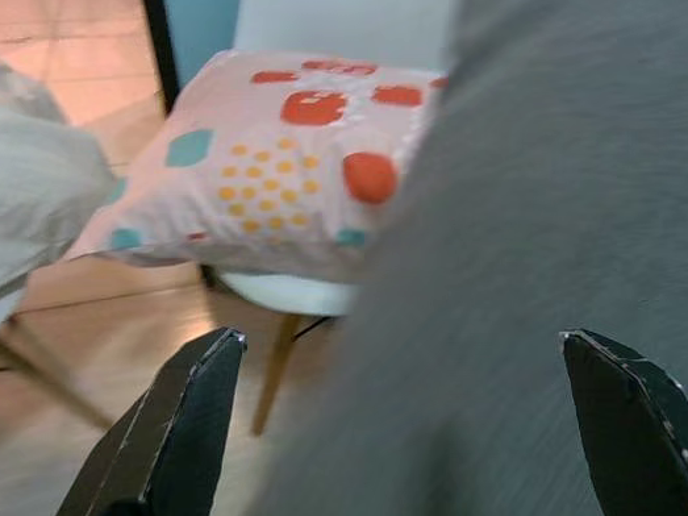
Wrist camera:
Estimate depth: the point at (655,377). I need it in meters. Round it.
0.08
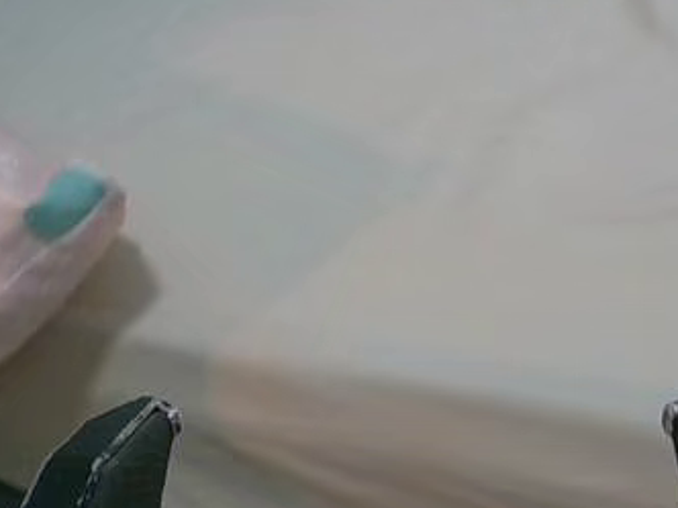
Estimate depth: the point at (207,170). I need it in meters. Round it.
0.47
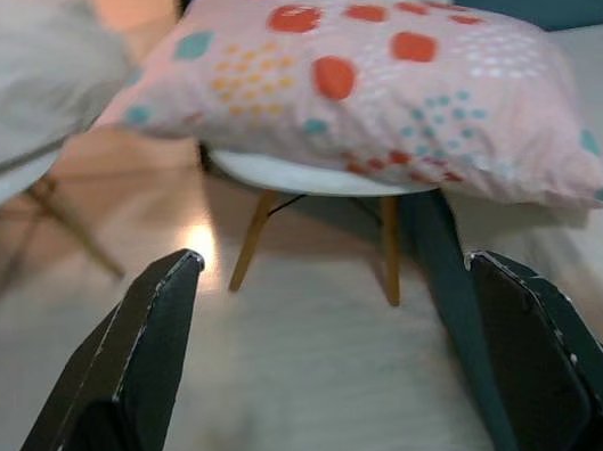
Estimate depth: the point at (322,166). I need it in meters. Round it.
0.67
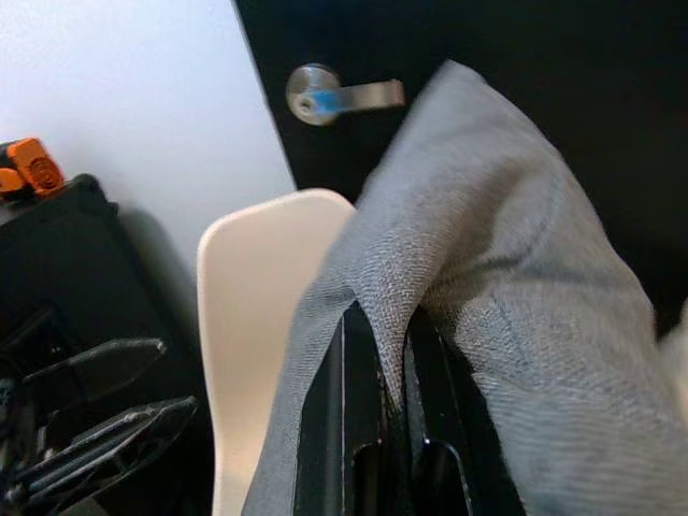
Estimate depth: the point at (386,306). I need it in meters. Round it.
0.09
